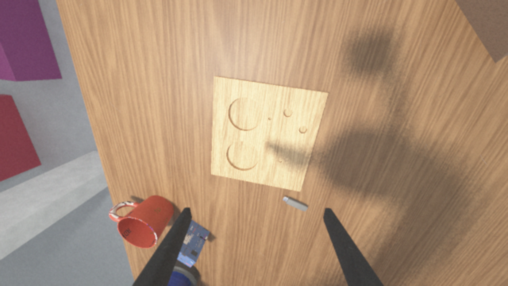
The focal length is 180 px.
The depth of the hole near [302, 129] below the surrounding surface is 0.6 cm.
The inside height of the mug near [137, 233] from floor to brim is 5.9 cm.
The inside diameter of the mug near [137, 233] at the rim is 6.8 cm.
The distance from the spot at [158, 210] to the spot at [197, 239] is 8.9 cm.
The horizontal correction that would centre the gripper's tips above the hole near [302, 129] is 4.5 cm.
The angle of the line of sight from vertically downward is 25°.
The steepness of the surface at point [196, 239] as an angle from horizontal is 90°.
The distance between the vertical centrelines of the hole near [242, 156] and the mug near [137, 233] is 21.5 cm.
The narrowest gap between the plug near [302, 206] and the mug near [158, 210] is 21.1 cm.
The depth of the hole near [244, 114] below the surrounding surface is 0.6 cm.
